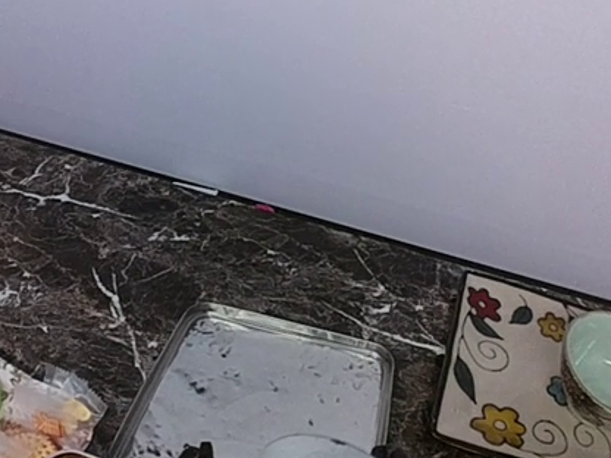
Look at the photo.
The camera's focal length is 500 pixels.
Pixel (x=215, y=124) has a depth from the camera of 571 millimetres.
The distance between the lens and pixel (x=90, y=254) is 478 millimetres.
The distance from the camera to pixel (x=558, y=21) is 401 millimetres.
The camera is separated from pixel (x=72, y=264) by 461 millimetres.
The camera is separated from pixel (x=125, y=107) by 591 millimetres.
